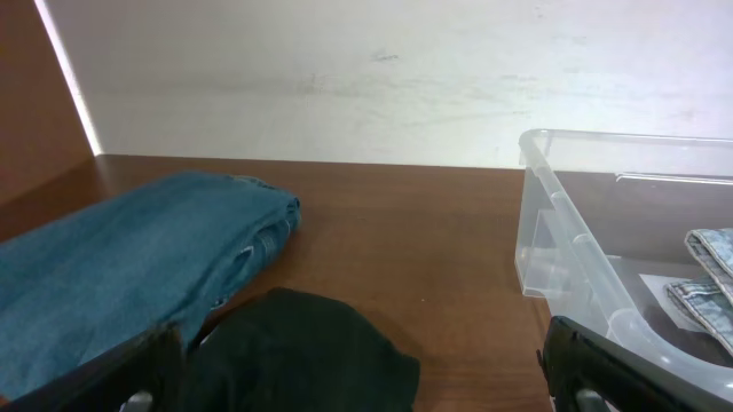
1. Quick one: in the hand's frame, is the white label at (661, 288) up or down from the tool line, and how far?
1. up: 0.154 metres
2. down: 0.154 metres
2
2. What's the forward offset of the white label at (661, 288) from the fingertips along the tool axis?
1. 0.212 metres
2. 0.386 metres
1
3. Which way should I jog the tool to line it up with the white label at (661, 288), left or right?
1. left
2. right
2
